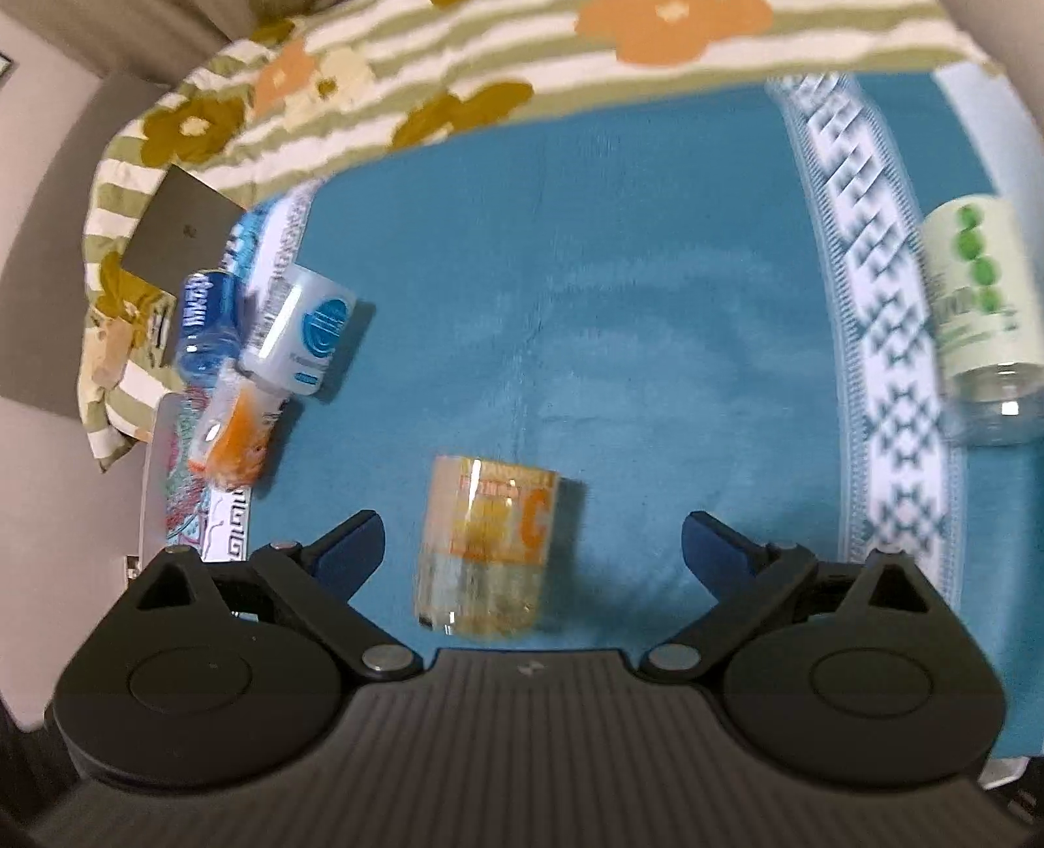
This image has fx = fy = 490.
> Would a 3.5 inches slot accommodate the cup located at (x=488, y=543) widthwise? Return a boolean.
True
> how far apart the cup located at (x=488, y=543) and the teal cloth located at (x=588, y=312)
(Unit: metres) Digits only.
0.137
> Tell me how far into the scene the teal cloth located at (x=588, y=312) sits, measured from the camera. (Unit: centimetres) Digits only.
26.2
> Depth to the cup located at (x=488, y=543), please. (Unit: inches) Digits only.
7.5
